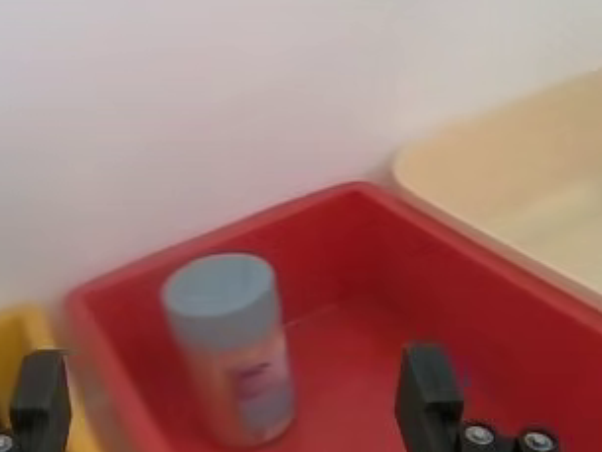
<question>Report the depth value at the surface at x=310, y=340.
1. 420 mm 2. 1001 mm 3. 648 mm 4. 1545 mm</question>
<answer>1.</answer>
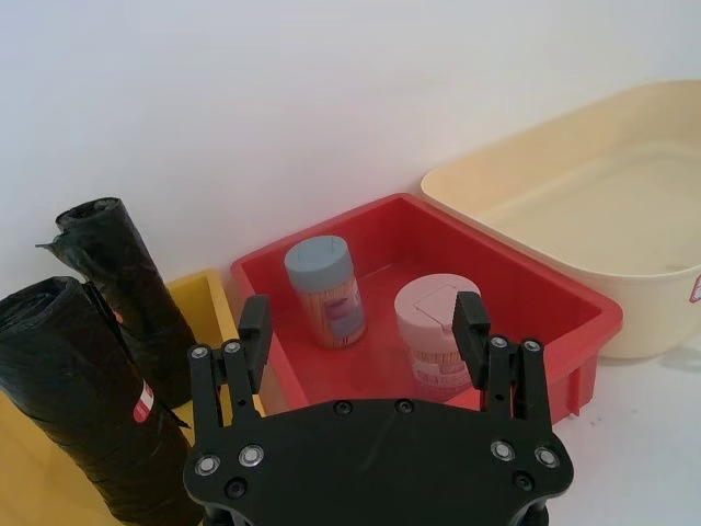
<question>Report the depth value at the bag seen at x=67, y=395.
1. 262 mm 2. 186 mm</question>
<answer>2.</answer>
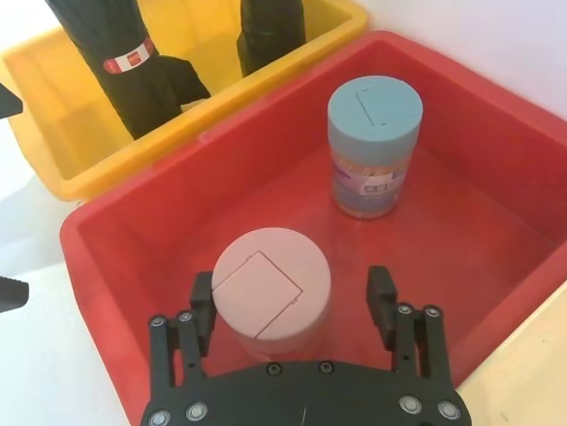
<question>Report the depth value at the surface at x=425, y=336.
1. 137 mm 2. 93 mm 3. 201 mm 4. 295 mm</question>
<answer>1.</answer>
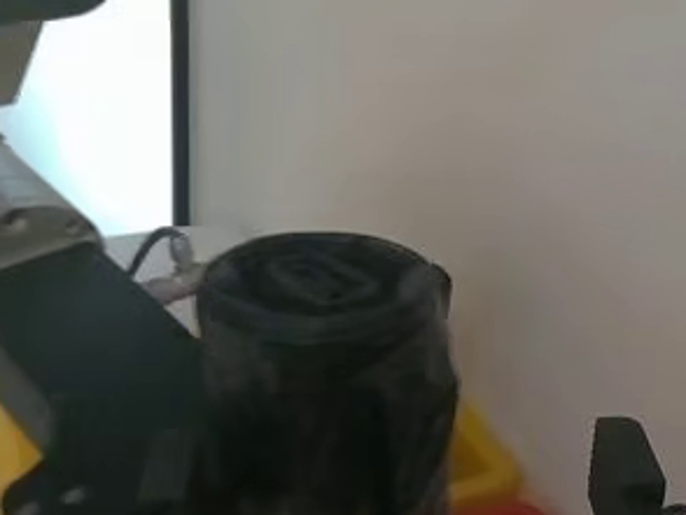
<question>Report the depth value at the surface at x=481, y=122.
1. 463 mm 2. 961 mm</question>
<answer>1.</answer>
